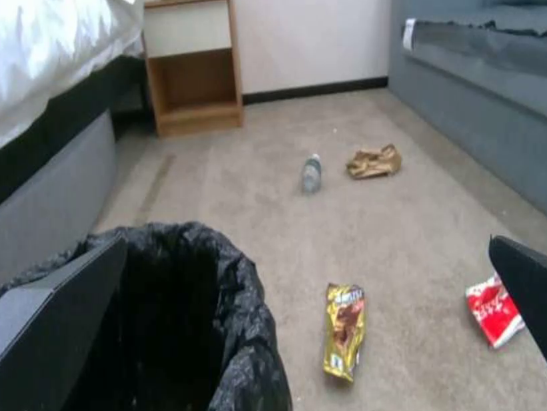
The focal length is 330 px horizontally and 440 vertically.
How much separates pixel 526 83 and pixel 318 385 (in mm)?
765

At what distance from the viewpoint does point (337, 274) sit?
28.22 inches

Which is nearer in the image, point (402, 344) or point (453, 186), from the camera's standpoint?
point (402, 344)

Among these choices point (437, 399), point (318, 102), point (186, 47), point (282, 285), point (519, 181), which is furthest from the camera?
point (318, 102)

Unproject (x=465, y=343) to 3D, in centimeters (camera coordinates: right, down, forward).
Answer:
(32.9, 17.8, 55.2)

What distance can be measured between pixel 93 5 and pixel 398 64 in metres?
1.32

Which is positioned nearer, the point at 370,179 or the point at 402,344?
the point at 402,344

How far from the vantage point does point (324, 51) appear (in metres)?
1.78

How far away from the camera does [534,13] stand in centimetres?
105.3

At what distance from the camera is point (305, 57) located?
1785 mm

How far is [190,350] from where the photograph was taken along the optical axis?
1.212 feet

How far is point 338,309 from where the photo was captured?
0.62 m

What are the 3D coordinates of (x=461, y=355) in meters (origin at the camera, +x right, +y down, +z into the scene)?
(0.312, 0.187, 0.534)

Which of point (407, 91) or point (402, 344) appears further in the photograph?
point (407, 91)

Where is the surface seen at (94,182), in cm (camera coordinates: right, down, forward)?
(-54.9, -5.3, 100.1)

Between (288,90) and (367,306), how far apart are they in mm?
1362

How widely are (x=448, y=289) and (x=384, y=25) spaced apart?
1412 millimetres

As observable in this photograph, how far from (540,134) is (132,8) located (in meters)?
1.30

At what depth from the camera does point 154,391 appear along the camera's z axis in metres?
0.39

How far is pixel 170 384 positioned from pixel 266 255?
0.42 meters

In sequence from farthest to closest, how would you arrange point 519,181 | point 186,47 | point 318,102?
point 318,102 > point 186,47 > point 519,181

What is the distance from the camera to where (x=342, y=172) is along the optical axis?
3.620ft

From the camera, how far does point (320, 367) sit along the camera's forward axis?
1.785 feet
